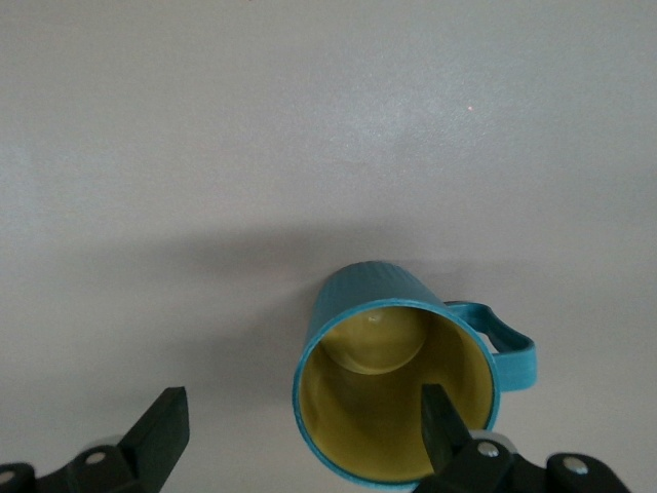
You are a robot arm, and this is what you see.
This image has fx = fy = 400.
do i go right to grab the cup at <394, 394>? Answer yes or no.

yes

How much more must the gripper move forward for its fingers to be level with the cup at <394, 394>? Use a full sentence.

The approach-axis offset between the TCP and the cup at <394, 394> is 57 millimeters.

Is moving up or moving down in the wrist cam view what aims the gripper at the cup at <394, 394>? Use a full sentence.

In the wrist camera image, pointing straight at the cup at <394, 394> requires the gripper to move down.

